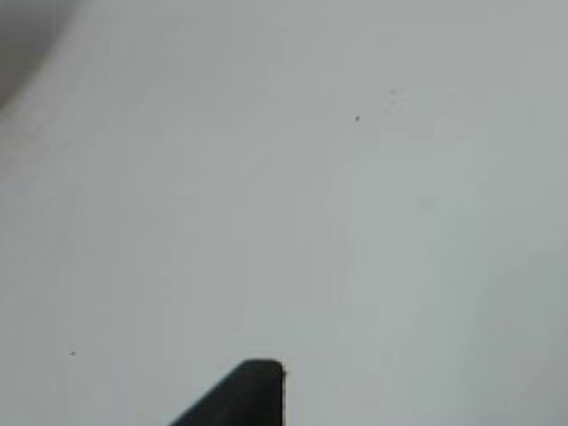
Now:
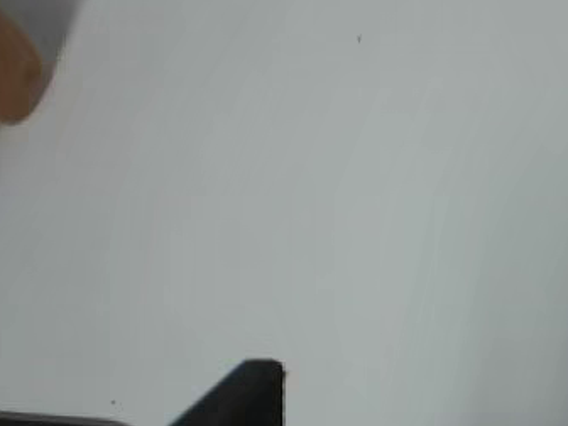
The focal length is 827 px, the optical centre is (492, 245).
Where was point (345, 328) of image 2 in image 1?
[333, 404]
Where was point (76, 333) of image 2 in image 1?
[58, 407]
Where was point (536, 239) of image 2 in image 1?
[527, 318]
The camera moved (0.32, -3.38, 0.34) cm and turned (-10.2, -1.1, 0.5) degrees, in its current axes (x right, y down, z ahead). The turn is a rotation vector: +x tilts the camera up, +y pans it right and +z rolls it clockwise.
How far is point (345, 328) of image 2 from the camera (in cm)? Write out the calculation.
In image 1: (333, 404)
Lens distortion: small
Corrected for the turn = (333, 404) rotated by (10.2, 1.1, -0.5) degrees = (353, 256)
Parallax in y = 256 - 328 = -72 px
Pixels from centre = 256 - 245 = 11 px
Depth = (focal length * move down - pixels from centre * move ahead) / parallax = (827 * (-3.38) - 11 * 0.34) / (-72) = (-2795.26 - 3.74) / (-72) = -2799 / (-72) = 38.9 cm
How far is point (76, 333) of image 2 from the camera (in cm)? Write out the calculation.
In image 1: (58, 407)
Lens distortion: small
Corrected for the turn = (58, 407) rotated by (10.2, 1.1, -0.5) degrees = (87, 261)
Parallax in y = 261 - 333 = -72 px
Pixels from centre = 261 - 245 = 16 px
Depth = (focal length * move down - pixels from centre * move ahead) / parallax = (827 * (-3.38) - 16 * 0.34) / (-72) = (-2795.26 - 5.44) / (-72) = -2800.7 / (-72) = 38.9 cm
